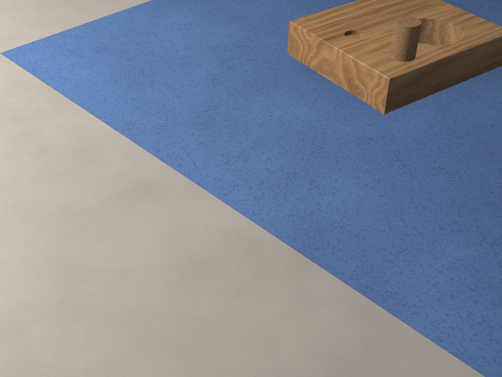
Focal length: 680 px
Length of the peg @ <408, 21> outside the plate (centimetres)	2.7 centimeters
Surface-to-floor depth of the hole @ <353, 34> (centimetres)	0.4 centimeters
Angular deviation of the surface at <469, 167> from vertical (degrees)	90°
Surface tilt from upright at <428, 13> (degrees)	90°
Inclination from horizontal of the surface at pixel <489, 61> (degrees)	90°
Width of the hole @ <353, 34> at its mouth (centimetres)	1.5 centimeters
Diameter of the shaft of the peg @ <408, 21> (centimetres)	1.9 centimeters
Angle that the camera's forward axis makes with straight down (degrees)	52°
